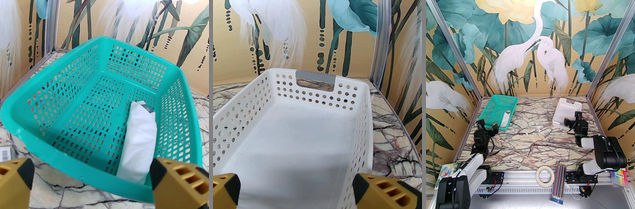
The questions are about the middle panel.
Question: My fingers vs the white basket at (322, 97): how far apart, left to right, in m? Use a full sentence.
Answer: Centering the tool tip on the white basket at (322, 97) calls for a sideways translation of 0.045m to the right.

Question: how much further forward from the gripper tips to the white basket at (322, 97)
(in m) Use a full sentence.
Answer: The forward offset of the white basket at (322, 97) from the gripper's fingertips along the gripper's axis is 0.183m.

